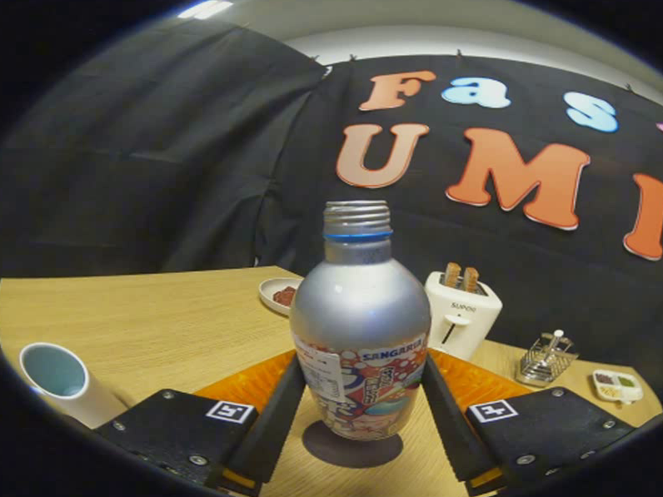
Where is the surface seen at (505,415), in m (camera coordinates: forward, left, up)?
(0.058, -0.055, -0.063)

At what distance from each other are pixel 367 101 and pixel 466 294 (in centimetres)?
81.5

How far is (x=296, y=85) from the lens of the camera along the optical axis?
882 millimetres

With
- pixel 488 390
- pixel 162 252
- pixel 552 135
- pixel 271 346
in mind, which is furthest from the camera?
pixel 162 252

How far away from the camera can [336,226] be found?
0.106 meters

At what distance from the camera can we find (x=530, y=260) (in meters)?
0.556

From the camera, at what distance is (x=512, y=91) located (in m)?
0.542

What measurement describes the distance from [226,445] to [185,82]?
943 millimetres

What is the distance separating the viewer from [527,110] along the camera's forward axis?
527mm

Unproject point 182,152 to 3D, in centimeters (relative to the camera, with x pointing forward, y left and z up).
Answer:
(69.3, 45.7, 33.4)

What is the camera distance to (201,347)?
0.293m

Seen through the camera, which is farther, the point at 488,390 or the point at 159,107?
the point at 159,107

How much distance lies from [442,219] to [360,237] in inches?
26.21

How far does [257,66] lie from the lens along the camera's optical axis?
2.439 ft

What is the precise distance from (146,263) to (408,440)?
839 millimetres

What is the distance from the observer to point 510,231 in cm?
58.8

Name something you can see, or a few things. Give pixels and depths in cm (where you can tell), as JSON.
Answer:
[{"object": "pale wall strip", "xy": [449, 39]}, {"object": "desk", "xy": [166, 323], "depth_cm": 32.8}, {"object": "grey ceiling", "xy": [399, 12]}, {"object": "cup", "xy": [66, 380]}]

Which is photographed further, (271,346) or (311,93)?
(311,93)
